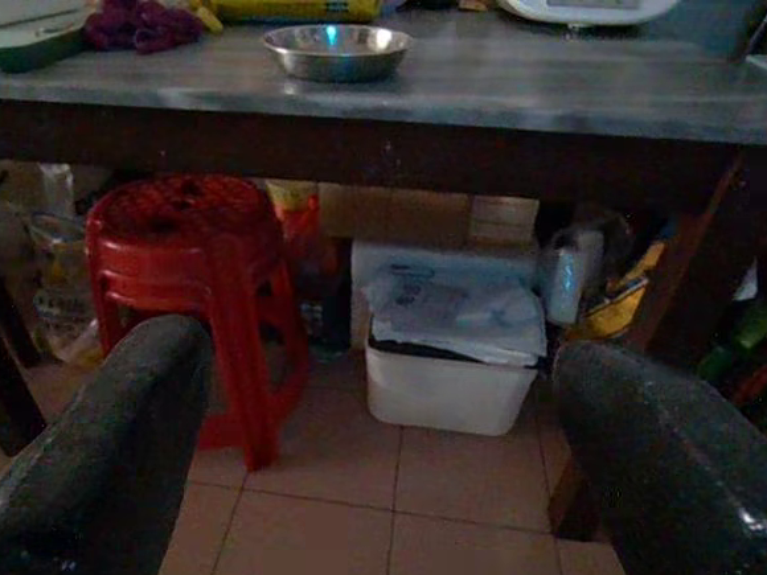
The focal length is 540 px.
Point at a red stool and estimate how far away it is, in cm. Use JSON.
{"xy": [191, 245], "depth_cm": 76.4}
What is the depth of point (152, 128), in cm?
54.3
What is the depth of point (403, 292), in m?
1.005
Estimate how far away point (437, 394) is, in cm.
100.4
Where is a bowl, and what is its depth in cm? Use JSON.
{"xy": [357, 65], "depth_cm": 50.9}
